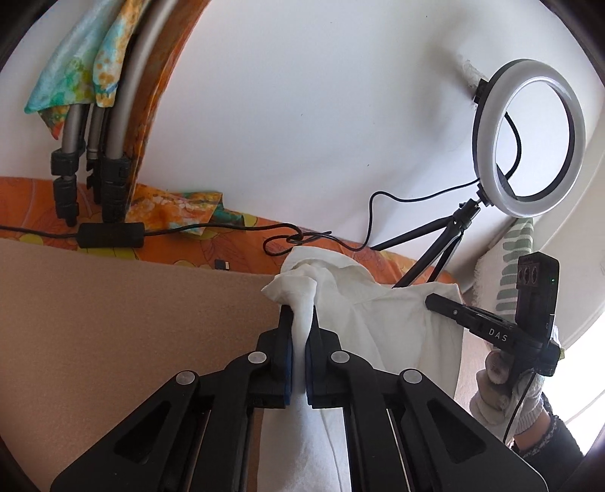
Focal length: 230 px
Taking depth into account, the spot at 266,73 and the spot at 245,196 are 15.5 centimeters apart.
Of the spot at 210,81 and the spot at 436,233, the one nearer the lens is the spot at 210,81.
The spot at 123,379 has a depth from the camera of 10.7 centimeters.
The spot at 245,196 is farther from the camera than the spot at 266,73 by 11.2 centimeters.
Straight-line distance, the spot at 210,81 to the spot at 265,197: 16.3 centimeters.
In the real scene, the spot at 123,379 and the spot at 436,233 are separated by 60.4 centimeters, point to point.
